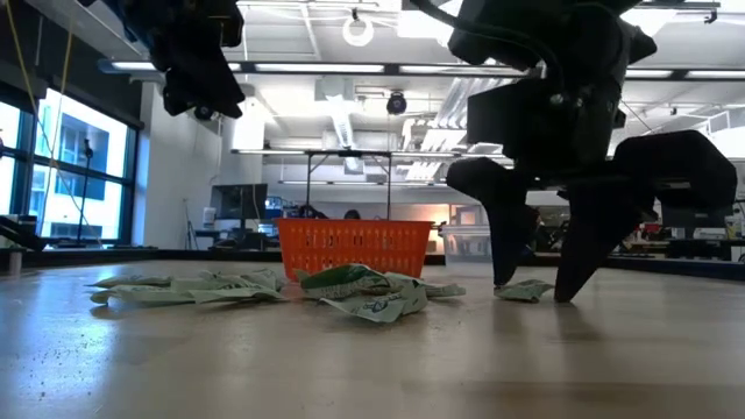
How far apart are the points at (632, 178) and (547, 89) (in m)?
0.074
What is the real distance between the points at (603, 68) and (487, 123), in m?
0.099
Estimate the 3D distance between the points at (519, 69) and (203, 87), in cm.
33.1
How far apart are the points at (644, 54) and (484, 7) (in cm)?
14.3
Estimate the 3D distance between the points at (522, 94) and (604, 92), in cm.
8.2
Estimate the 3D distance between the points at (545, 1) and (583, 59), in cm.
4.9
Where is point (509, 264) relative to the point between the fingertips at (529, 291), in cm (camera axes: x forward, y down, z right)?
2.4, -1.5, -0.5
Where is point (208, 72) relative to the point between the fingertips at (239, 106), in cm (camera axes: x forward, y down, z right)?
-3.2, -2.5, -1.9
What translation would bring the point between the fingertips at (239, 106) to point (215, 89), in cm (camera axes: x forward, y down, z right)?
1.9, -2.5, -3.3
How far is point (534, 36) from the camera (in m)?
0.259
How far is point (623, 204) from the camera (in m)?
0.226
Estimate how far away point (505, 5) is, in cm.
25.0
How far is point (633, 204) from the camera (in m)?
0.223
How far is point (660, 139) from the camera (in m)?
0.199
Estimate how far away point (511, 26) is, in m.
0.256
